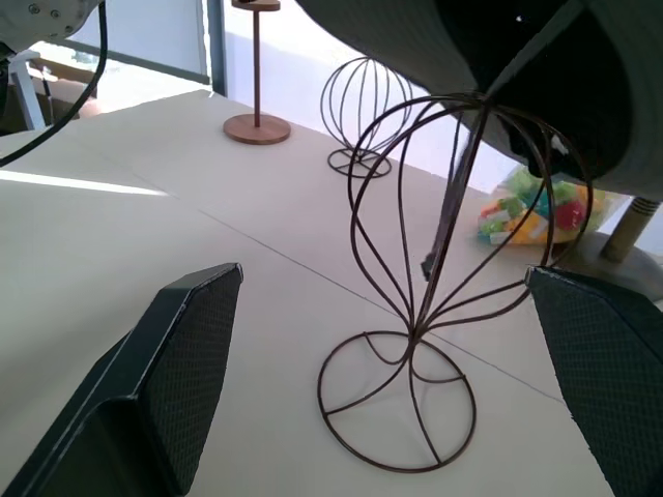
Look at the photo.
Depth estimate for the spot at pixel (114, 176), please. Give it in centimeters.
56.8 cm.
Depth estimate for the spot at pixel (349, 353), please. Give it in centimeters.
35.8 cm.
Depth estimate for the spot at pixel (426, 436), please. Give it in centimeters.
30.0 cm.
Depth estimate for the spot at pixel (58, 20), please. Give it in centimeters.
26.1 cm.
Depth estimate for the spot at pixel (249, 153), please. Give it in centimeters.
67.6 cm.
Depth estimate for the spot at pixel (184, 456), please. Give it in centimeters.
6.9 cm.
